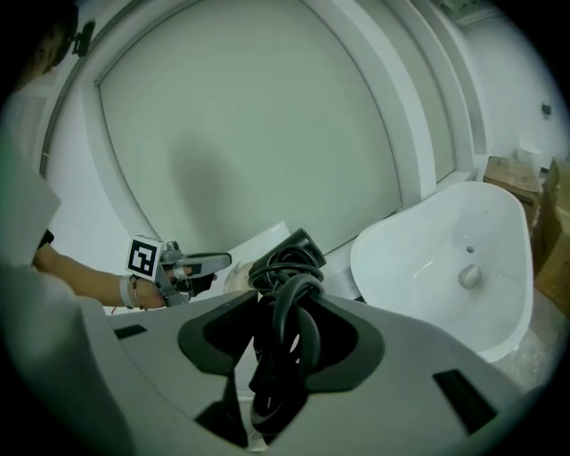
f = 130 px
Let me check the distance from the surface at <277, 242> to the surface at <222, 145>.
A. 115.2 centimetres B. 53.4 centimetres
B
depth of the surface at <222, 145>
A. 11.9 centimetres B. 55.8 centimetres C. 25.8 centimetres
B
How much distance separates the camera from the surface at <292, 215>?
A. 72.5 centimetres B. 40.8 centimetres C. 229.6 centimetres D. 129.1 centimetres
A
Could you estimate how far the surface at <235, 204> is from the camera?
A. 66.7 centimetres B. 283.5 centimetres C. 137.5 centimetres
A
